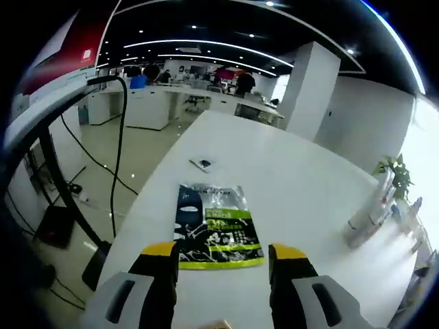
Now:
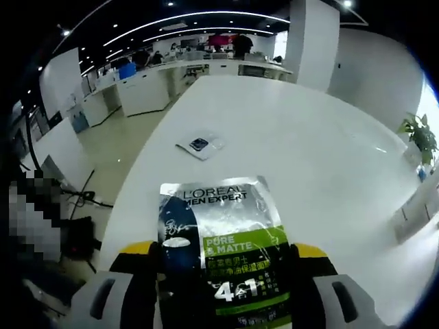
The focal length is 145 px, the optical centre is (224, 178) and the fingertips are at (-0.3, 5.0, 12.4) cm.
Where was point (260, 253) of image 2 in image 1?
[236, 220]
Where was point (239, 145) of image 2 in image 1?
[230, 169]
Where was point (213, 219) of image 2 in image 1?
[211, 201]
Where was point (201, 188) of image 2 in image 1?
[204, 186]
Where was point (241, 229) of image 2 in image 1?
[226, 208]
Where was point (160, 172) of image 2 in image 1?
[177, 174]
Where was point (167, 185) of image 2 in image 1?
[183, 181]
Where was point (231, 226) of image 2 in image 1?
[221, 206]
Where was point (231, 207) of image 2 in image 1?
[221, 197]
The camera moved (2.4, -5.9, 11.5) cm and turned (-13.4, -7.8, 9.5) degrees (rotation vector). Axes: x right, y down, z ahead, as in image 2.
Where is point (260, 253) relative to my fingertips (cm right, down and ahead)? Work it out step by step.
Same point in image 1: (236, 220)
Lens distortion: too large to triangulate
Estimated depth ≈ 11.4 cm
Right of the camera ≈ 3.2 cm
Down from the camera ≈ 6.6 cm
Offset = (right, down, depth) − fingertips = (3.2, 6.6, 11.4) − (-0.3, 5.0, 12.4) = (3.5, 1.6, -1.0) cm
Is that point where the fingertips would close? maybe
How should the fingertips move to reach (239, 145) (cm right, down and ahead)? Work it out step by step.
Same point in image 1: (230, 169)
Lens distortion: small
Without the rotation = (230, 169) rotated by (13.4, 7.8, -9.5) degrees = (246, 131)
Disparity in y = 131 − 145 = -14 px
Pixels from centre = 131 − 178 = -47 px
Depth = (focal length × move down − pixels from centre × move ahead) / disparity = (145 × (-5.9) − (-47) × 11.5) / (-14) = (-855.5 − (-540.5)) / (-14) = -315 / (-14) = 22.5 cm
Right of the camera ≈ 2.4 cm
Down from the camera ≈ -5.3 cm
Offset = (right, down, depth) − fingertips = (2.4, -5.3, 22.5) − (-0.3, 5.0, 12.4) = (2.7, -10.3, 10.1) cm
Is that point where the fingertips would close? no
